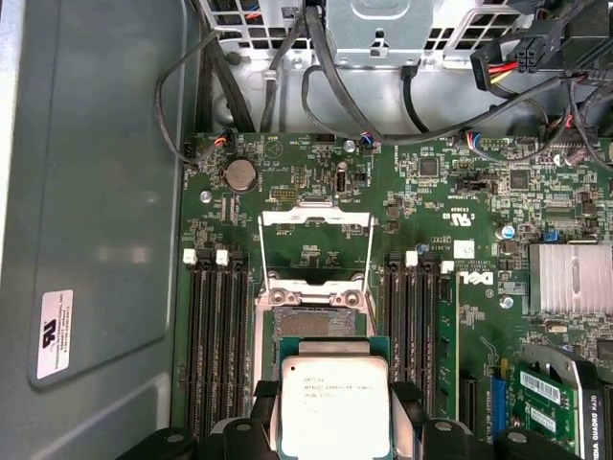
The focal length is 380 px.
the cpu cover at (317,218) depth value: 24.6 cm
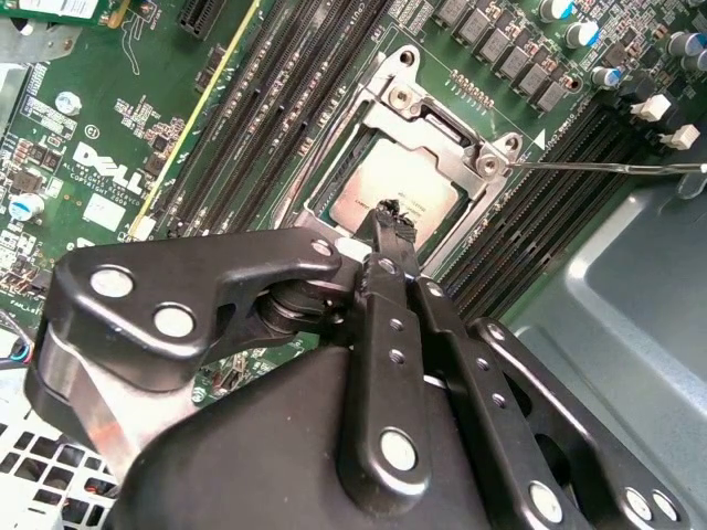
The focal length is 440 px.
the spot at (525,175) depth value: 18.7 cm
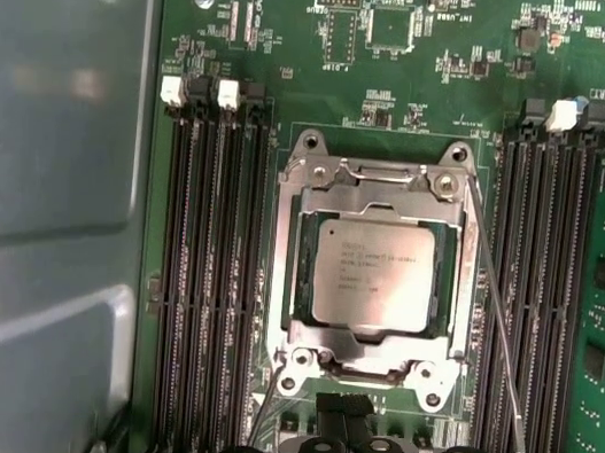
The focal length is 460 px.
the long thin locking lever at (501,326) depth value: 16.8 cm
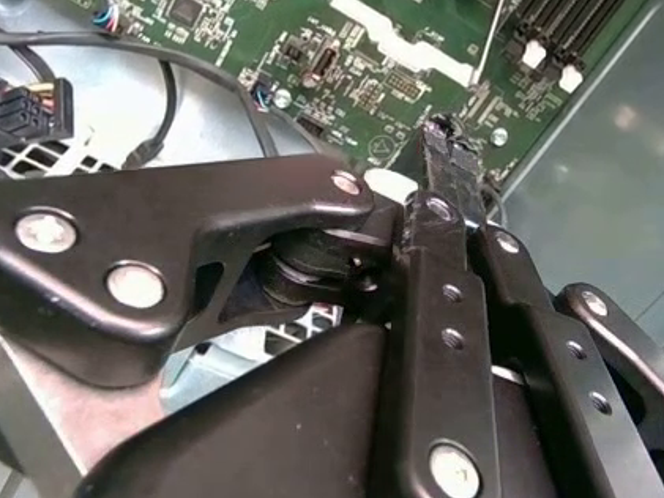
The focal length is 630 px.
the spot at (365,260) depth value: 11.5 cm
